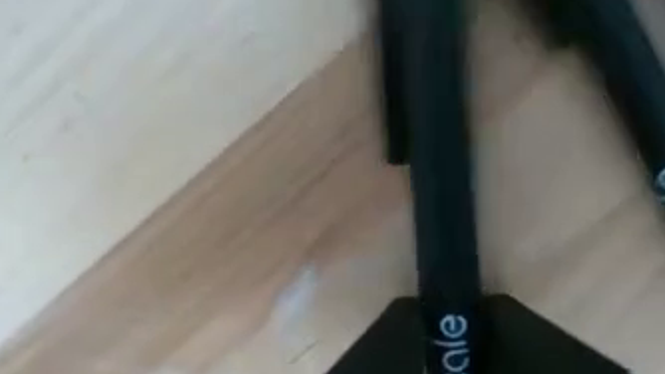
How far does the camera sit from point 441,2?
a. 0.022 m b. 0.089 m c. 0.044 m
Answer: b. 0.089 m
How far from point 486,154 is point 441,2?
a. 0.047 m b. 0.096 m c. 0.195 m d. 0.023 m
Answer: d. 0.023 m
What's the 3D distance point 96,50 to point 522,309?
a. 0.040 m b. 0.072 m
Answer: b. 0.072 m
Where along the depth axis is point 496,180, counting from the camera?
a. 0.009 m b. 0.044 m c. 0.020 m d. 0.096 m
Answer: d. 0.096 m
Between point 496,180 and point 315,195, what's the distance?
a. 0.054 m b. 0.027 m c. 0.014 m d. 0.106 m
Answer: b. 0.027 m
